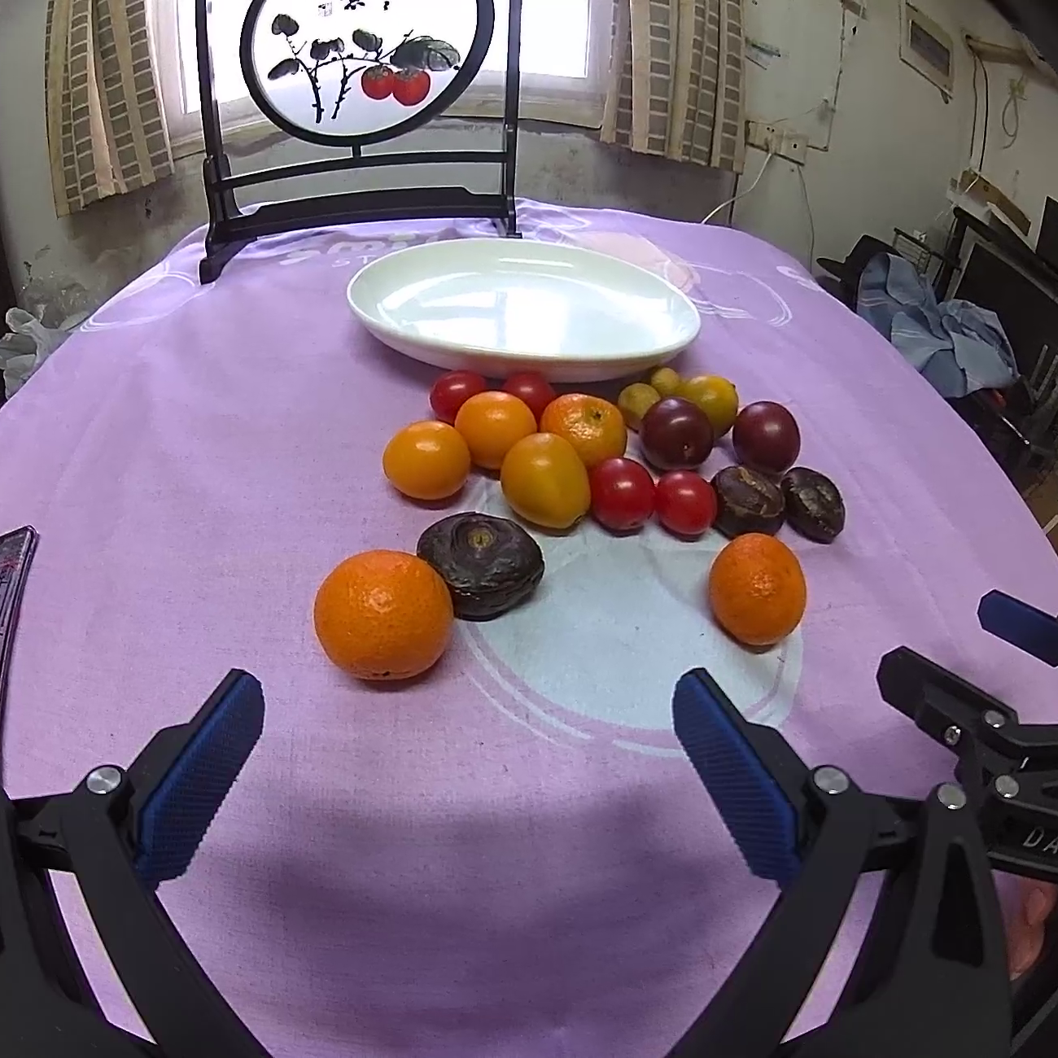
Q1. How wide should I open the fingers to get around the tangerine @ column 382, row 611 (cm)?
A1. Side to side, the width of the tangerine @ column 382, row 611 is about 4.4 cm.

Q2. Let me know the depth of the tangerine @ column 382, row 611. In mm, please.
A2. The camera is separated from the tangerine @ column 382, row 611 by 145 mm.

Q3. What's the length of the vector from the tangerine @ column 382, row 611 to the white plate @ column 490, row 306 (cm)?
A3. distance from the tangerine @ column 382, row 611 to the white plate @ column 490, row 306 is roughly 29.4 cm

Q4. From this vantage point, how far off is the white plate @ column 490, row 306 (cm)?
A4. The camera sees the white plate @ column 490, row 306 at a depth of 35.7 cm.

